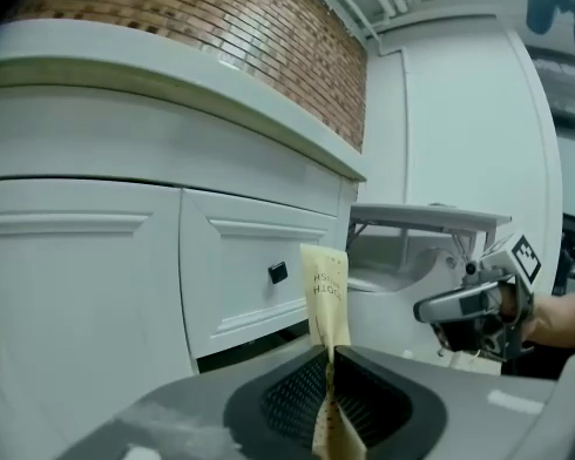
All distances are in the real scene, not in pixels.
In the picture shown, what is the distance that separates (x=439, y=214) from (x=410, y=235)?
22.62 inches

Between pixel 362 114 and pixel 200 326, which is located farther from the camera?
pixel 362 114

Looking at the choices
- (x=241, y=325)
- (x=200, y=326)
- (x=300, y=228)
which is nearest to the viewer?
(x=200, y=326)

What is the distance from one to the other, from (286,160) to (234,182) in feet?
0.325

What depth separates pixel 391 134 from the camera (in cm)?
108.0

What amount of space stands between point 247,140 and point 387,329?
0.744 m

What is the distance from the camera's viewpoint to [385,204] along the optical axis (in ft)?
1.810

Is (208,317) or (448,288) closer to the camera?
(208,317)

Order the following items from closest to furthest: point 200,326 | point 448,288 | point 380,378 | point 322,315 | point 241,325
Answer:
point 380,378 → point 322,315 → point 200,326 → point 241,325 → point 448,288

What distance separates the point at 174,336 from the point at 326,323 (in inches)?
8.19

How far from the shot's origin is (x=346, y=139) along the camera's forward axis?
1.093 metres

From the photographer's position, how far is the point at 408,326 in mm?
511

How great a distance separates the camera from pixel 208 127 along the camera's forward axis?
20.4cm

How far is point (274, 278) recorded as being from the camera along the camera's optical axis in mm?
271

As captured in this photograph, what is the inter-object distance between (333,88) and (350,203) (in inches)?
40.55

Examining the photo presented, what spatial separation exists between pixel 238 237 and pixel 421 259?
833 millimetres

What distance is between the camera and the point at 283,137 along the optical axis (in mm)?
261

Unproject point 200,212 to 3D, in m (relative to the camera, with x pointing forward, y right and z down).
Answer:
(0.208, -0.104, -0.022)

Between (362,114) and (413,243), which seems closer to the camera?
(413,243)

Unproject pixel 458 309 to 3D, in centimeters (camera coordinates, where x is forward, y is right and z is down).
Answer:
(12.6, 18.3, 8.3)

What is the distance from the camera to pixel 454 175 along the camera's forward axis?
2.568 ft

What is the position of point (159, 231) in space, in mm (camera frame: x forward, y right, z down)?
(181, -141, -1)

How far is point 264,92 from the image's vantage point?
0.203m
